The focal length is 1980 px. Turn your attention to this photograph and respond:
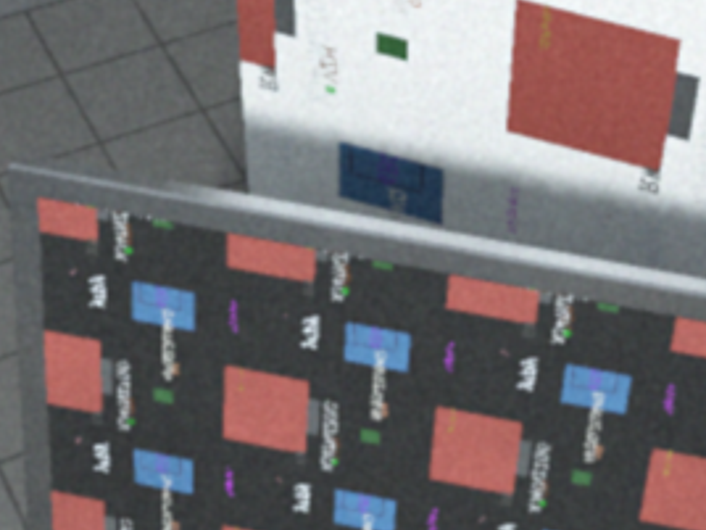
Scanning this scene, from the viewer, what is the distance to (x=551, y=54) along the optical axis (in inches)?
25.29

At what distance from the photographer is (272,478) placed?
612 millimetres

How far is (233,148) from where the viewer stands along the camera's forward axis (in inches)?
34.05

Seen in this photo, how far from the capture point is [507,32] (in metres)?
0.643

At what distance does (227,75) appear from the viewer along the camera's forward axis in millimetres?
896

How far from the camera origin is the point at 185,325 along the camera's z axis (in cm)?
58.6

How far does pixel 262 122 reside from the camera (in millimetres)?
718

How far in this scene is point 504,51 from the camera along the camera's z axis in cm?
64.9

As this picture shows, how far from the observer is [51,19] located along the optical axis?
0.921 meters
